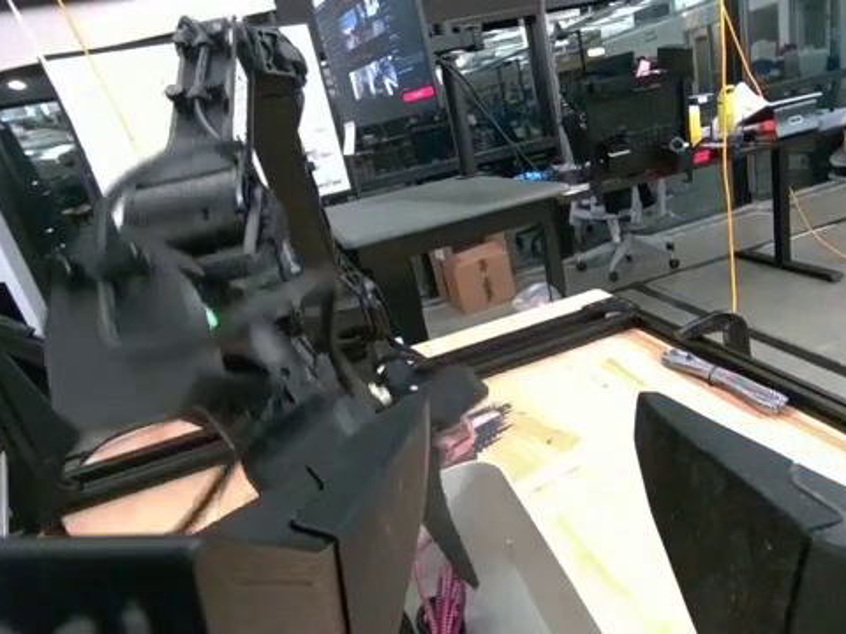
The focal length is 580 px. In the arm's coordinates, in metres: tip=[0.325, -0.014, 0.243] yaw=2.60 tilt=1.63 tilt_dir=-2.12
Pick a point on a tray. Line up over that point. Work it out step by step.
Tray: at (503, 527)
Going straight down, the gripper lands: below the image
Offset right in the image ≈ -0.043 m
Offset up in the image ≈ 0.246 m
Image right, in the arm's axes = (cos(yaw), sin(yaw)) = (cos(2.60), sin(2.60)) = (-0.857, 0.516)
Image up, in the arm's axes = (-sin(yaw), cos(yaw)) = (-0.516, -0.857)
Move = offset right * image right + offset up * image up = -0.043 * (-0.857, 0.516) + 0.246 * (-0.516, -0.857) = (-0.090, -0.233) m
New position = tip + move = (0.325, -0.014) + (-0.090, -0.233) = (0.235, -0.247) m
Distance to move = sqrt((-0.090)^2 + (-0.233)^2) = 0.250 m
Lined up to begin with (within 0.02 m)? 0.250 >= 0.02, so no
